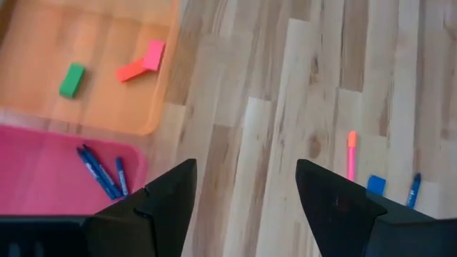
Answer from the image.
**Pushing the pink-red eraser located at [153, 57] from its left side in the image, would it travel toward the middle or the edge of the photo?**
The middle

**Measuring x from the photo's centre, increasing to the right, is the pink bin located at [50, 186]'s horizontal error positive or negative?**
Negative

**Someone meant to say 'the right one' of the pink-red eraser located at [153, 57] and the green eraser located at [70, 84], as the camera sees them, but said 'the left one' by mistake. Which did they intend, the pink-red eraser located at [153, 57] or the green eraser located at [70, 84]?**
The pink-red eraser

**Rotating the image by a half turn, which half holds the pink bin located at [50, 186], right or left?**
Right

